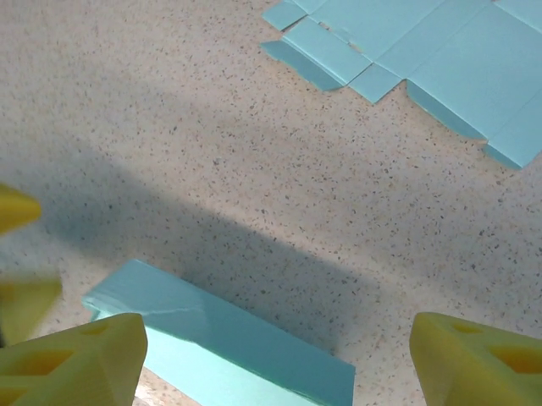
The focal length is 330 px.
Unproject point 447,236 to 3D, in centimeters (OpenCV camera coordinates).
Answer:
(15.5, 2.7, 29.1)

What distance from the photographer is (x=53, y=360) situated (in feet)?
0.233

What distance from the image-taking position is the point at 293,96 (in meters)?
0.354

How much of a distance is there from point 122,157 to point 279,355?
278 mm

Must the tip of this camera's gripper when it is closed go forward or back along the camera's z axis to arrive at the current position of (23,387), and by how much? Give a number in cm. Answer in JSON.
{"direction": "back", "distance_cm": 3.6}

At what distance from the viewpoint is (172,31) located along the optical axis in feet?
1.316

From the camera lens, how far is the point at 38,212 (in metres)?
0.234

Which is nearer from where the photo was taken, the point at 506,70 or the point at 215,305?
the point at 215,305

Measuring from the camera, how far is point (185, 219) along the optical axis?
12.62 inches

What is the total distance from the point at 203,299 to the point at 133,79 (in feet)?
1.006

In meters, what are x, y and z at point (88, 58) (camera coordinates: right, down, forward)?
(-0.224, -0.181, 0.401)

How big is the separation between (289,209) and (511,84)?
10.23 inches

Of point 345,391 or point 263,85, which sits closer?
point 345,391

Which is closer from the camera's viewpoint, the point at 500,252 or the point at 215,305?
the point at 215,305

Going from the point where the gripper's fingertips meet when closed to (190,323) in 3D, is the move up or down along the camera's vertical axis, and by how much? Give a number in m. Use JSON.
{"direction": "down", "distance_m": 0.026}

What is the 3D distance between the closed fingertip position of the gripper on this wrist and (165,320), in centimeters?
9.9

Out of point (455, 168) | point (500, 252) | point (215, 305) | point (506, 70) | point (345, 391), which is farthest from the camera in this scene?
point (506, 70)

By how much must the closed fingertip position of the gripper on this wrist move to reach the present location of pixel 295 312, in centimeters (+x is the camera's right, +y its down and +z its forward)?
(1.8, 5.6, 19.0)

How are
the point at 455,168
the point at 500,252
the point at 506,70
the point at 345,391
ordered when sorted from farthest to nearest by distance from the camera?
the point at 506,70 > the point at 455,168 > the point at 500,252 > the point at 345,391

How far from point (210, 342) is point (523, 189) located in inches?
11.95

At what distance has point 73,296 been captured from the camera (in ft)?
1.008

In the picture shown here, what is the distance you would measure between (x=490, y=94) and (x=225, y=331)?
342 millimetres

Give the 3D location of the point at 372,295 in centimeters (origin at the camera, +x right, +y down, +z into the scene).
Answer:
(8.5, 7.6, 28.2)

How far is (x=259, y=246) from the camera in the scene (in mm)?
305

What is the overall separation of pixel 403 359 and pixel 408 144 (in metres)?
0.195

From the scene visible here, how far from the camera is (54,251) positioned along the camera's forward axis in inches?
12.72

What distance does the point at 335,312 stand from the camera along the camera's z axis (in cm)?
28.0
